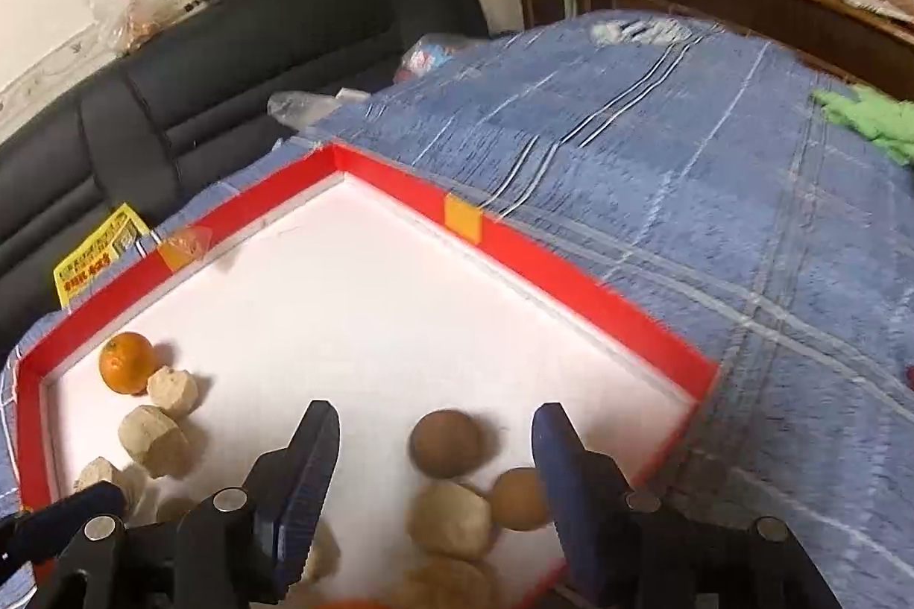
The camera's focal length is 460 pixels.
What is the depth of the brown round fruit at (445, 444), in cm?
15.9
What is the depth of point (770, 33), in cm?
49.6
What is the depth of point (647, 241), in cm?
21.6
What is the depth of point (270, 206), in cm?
27.6
